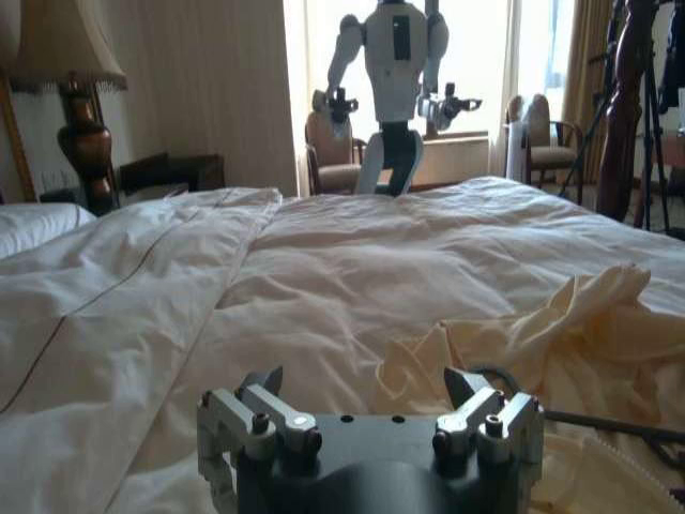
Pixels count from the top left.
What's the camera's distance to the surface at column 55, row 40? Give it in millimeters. About 1486 mm
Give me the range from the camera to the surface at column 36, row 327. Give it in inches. About 19.6 in
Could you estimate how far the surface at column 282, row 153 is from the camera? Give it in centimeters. About 316.6 cm
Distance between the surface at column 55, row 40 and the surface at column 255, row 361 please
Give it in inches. About 67.0 in
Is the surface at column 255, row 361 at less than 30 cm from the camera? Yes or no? No
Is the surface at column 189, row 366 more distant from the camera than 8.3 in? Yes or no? Yes
